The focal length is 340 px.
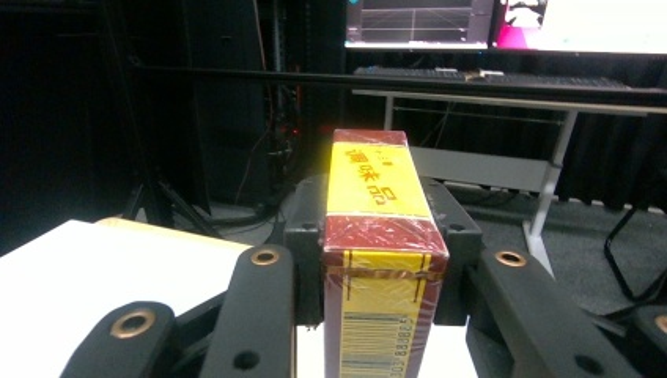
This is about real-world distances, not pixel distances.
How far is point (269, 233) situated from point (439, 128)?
41.79 inches

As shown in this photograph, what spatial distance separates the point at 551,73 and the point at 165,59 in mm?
1708

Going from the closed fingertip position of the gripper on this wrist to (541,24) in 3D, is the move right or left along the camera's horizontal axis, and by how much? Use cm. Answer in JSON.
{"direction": "right", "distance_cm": 79.3}

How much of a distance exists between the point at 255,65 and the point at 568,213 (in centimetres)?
192.3

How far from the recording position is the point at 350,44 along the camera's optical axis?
1.56 m

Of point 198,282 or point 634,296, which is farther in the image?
point 634,296

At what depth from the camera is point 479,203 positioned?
2.04m

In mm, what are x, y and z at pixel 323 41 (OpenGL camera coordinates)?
(-53, 808, -1879)

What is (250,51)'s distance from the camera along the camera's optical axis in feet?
4.85

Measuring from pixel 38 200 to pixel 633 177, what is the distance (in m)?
2.76

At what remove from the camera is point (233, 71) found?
46.15 inches

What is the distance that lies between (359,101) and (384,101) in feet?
0.50

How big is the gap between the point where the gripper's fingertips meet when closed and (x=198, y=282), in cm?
41.6

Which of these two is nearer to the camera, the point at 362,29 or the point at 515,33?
the point at 515,33

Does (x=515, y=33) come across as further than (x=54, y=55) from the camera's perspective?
Yes

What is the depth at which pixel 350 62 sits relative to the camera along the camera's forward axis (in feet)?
5.37

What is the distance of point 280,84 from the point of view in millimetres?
1139

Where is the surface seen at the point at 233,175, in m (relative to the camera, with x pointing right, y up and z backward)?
(-0.480, 0.063, -1.654)

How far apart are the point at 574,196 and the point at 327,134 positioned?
1.54 m

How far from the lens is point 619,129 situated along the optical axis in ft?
5.94

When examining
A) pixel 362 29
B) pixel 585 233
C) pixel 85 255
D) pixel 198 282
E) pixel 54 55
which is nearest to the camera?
pixel 198 282

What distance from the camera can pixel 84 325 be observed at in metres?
0.39

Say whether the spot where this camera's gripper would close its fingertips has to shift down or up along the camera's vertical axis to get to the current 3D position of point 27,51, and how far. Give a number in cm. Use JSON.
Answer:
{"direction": "up", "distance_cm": 42.8}

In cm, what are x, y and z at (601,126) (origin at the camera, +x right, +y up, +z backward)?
(145.3, 33.4, -183.3)

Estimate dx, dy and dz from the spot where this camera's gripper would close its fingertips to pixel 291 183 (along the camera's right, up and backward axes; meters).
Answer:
(-0.257, 0.037, -1.960)

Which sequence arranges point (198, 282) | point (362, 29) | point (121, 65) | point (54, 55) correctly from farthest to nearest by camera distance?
point (362, 29)
point (121, 65)
point (54, 55)
point (198, 282)

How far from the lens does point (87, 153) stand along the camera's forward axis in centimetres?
130.1
